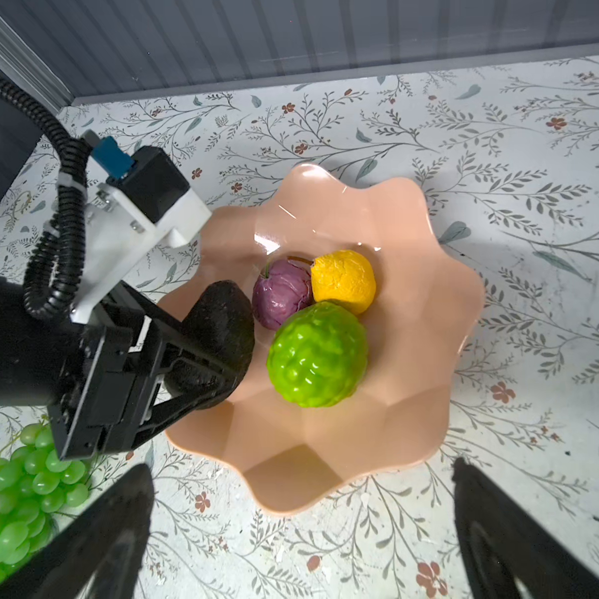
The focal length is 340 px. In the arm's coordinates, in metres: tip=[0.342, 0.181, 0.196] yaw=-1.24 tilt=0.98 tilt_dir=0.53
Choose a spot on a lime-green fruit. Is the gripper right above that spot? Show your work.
Lime-green fruit: pixel (317, 358)
Spot straight below the gripper: (364, 481)
Offset right in the picture ≈ -0.020 m
Offset up in the picture ≈ 0.066 m
Picture right, in the arm's axes = (cos(yaw), sin(yaw)) = (cos(-1.24), sin(-1.24)) = (0.325, -0.946)
Picture up, in the arm's axes = (-sin(yaw), cos(yaw)) = (0.946, 0.325)
Move = offset right · picture right + offset up · picture up = -0.020 · (0.325, -0.946) + 0.066 · (0.946, 0.325) = (0.056, 0.040) m
Goal = tip + move = (0.342, 0.181) + (0.056, 0.040) = (0.398, 0.221) m
Length of the move = √(0.056² + 0.040²) = 0.069 m
Lined up (within 0.02 m)? 0.069 ≥ 0.02, so no
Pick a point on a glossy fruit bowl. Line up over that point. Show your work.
Glossy fruit bowl: pixel (297, 452)
Spot straight below the gripper: (364, 481)
Offset right in the picture ≈ -0.048 m
Offset up in the picture ≈ 0.018 m
Picture right, in the arm's axes = (cos(yaw), sin(yaw)) = (cos(-1.24), sin(-1.24)) = (0.325, -0.946)
Picture up, in the arm's axes = (-sin(yaw), cos(yaw)) = (0.946, 0.325)
Move = offset right · picture right + offset up · picture up = -0.048 · (0.325, -0.946) + 0.018 · (0.946, 0.325) = (0.001, 0.051) m
Goal = tip + move = (0.342, 0.181) + (0.001, 0.051) = (0.343, 0.232) m
Length of the move = √(0.001² + 0.051²) = 0.051 m
Lined up to begin with (within 0.02 m)? 0.051 ≥ 0.02, so no
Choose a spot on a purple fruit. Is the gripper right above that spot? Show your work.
Purple fruit: pixel (284, 283)
Spot straight below the gripper: (364, 481)
Offset right in the picture ≈ -0.050 m
Offset up in the picture ≈ 0.134 m
Picture right, in the arm's axes = (cos(yaw), sin(yaw)) = (cos(-1.24), sin(-1.24)) = (0.325, -0.946)
Picture up, in the arm's axes = (-sin(yaw), cos(yaw)) = (0.946, 0.325)
Move = offset right · picture right + offset up · picture up = -0.050 · (0.325, -0.946) + 0.134 · (0.946, 0.325) = (0.111, 0.091) m
Goal = tip + move = (0.342, 0.181) + (0.111, 0.091) = (0.453, 0.272) m
Length of the move = √(0.111² + 0.091²) = 0.144 m
Lined up (within 0.02 m)? 0.144 ≥ 0.02, so no
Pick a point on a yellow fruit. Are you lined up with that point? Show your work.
Yellow fruit: pixel (344, 279)
Spot straight below the gripper: (364, 481)
Offset right in the picture ≈ -0.002 m
Offset up in the picture ≈ 0.127 m
Picture right, in the arm's axes = (cos(yaw), sin(yaw)) = (cos(-1.24), sin(-1.24)) = (0.325, -0.946)
Picture up, in the arm's axes = (-sin(yaw), cos(yaw)) = (0.946, 0.325)
Move = offset right · picture right + offset up · picture up = -0.002 · (0.325, -0.946) + 0.127 · (0.946, 0.325) = (0.119, 0.043) m
Goal = tip + move = (0.342, 0.181) + (0.119, 0.043) = (0.461, 0.224) m
Length of the move = √(0.119² + 0.043²) = 0.127 m
Lined up (within 0.02 m)? 0.127 ≥ 0.02, so no
